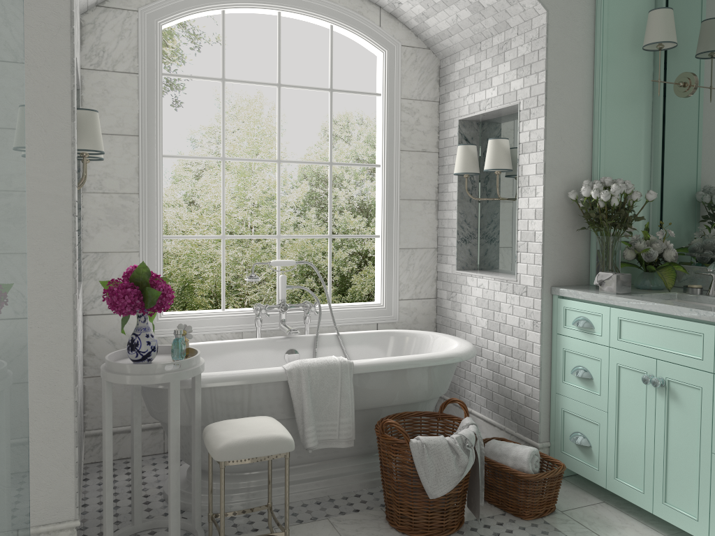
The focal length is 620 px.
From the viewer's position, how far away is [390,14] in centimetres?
452

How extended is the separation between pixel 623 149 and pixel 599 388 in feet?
4.79

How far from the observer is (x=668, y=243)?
11.5 feet

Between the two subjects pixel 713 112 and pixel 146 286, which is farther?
pixel 713 112

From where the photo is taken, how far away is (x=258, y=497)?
3.29 m

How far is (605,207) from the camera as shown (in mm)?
3500

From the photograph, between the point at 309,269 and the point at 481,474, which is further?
the point at 309,269

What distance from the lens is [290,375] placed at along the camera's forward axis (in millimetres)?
3149

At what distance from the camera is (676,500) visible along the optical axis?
2892 mm

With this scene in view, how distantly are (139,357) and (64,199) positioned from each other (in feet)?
2.50

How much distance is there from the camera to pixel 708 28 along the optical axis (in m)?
3.51

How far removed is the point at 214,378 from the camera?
3.03 metres

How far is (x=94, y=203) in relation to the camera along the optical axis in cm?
379

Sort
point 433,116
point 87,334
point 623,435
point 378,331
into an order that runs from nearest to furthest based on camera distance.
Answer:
point 623,435 < point 87,334 < point 378,331 < point 433,116

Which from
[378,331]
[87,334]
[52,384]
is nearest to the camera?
[52,384]

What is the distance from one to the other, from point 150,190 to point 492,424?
2.70 m

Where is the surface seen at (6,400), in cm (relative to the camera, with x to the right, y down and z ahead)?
(-66, 30, 117)

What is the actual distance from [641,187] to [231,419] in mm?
2792

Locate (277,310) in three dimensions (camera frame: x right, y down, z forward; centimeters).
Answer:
(-53, 46, 409)

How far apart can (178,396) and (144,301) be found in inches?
17.5

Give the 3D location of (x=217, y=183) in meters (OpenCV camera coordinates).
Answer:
(-2.06, -0.86, 9.12)

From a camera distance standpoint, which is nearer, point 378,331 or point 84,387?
point 84,387

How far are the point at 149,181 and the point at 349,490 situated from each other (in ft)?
7.31
